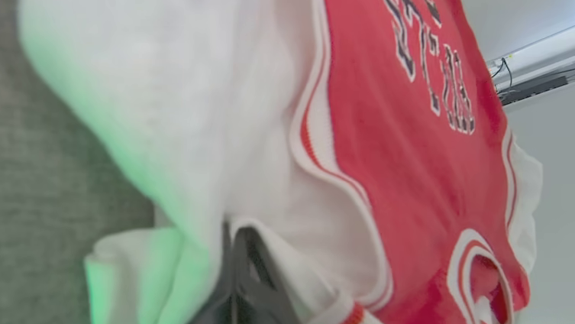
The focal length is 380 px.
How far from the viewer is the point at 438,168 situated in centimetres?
19.6

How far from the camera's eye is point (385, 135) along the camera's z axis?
157mm

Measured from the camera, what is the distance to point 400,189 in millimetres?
161

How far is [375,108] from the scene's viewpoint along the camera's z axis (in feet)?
0.507
